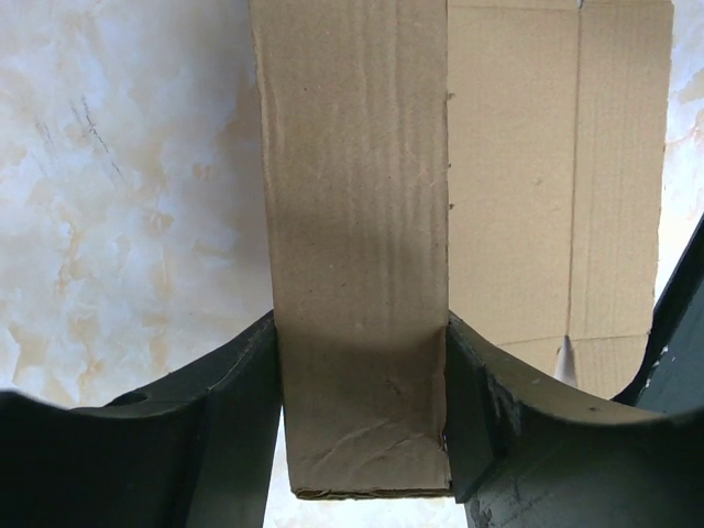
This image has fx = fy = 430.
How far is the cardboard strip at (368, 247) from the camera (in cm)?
11.7
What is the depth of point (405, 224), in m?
0.115
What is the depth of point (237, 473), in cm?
9.0
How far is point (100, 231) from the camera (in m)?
0.190
